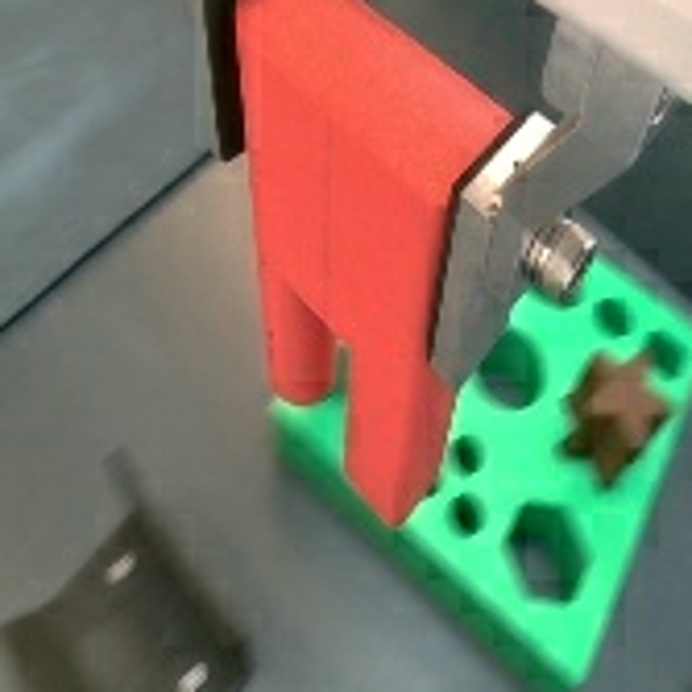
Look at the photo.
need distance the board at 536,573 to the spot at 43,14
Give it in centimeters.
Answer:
~50.0 cm
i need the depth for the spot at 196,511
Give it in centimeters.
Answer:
~45.8 cm
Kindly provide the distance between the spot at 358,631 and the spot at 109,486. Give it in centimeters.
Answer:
~19.4 cm
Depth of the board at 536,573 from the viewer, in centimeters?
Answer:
~45.1 cm
